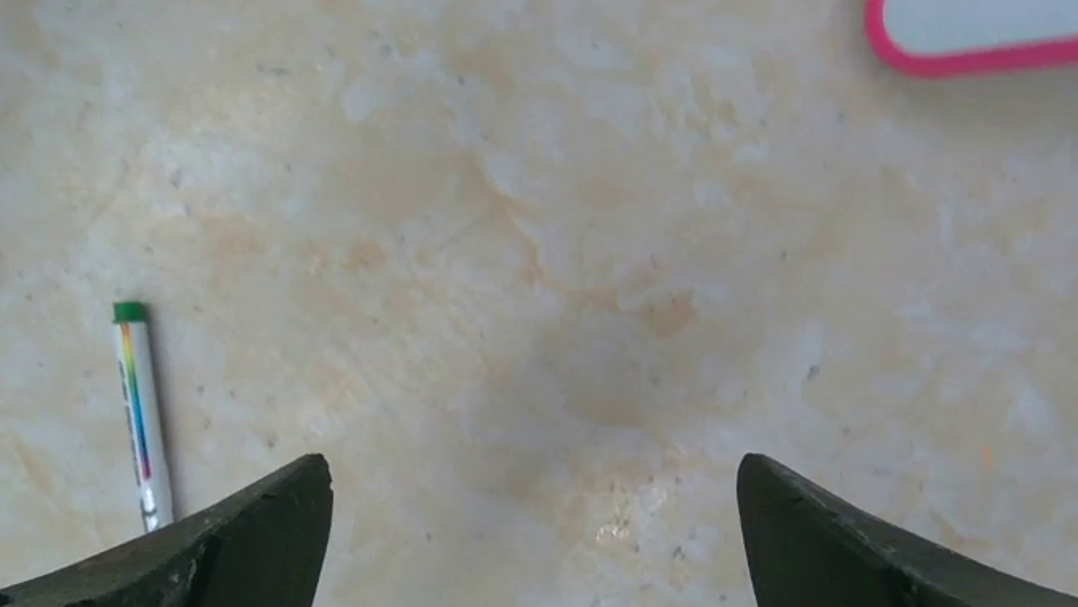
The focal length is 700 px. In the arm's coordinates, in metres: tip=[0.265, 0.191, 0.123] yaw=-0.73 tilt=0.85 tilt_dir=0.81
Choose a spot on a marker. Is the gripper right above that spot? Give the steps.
Marker: at (138, 434)
Spot straight below the gripper: (530, 423)
Gap right in the picture: about -0.139 m
Gap up in the picture: about -0.004 m
Picture right, in the arm's axes = (cos(yaw), sin(yaw)) = (cos(-0.73), sin(-0.73)) = (0.745, -0.667)
Picture up, in the arm's axes = (-sin(yaw), cos(yaw)) = (0.667, 0.745)
Move = gap right * picture right + gap up * picture up = -0.139 * (0.745, -0.667) + (-0.004) * (0.667, 0.745) = (-0.106, 0.090) m
New position = tip + move = (0.265, 0.191) + (-0.106, 0.090) = (0.159, 0.281) m
Distance to move = sqrt((-0.106)^2 + 0.090^2) = 0.139 m
Lined up (within 0.02 m)? 0.139 >= 0.02, so no
